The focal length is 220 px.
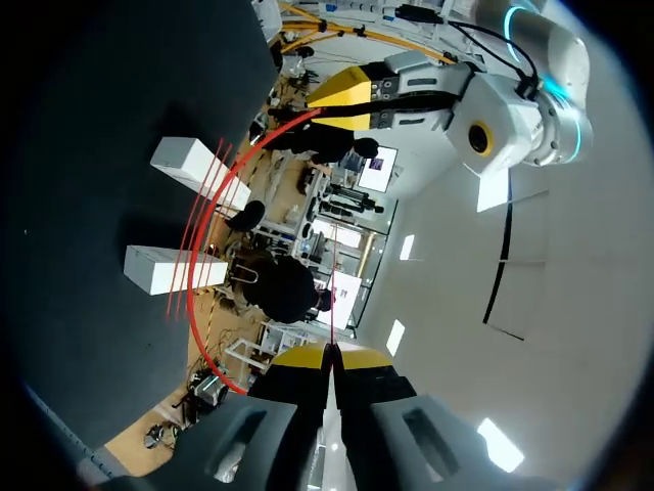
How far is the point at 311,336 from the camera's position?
464.6 cm

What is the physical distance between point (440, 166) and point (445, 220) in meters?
1.125

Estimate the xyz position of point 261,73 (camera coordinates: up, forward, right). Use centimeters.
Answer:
(54.8, 47.1, -22.0)

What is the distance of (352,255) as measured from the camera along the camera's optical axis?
225.49 inches

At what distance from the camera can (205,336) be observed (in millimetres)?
2048

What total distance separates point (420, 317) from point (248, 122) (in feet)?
10.747

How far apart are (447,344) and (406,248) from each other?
3.085 metres

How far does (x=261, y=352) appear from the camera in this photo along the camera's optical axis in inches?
165.17

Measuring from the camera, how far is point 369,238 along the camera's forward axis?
5.704 m

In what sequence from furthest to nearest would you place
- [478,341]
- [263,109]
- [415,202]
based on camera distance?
[415,202] → [263,109] → [478,341]

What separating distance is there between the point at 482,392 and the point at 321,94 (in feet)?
6.766

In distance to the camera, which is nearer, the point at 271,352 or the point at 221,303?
the point at 221,303

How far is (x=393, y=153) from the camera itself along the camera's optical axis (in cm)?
238.4

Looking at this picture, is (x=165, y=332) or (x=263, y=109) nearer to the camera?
(x=165, y=332)

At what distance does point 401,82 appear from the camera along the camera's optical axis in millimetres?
112

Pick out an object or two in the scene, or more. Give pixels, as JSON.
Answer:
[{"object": "tape", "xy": [192, 277]}]

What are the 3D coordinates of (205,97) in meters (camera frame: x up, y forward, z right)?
(0.351, 0.338, -0.291)

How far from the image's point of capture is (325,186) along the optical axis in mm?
2129
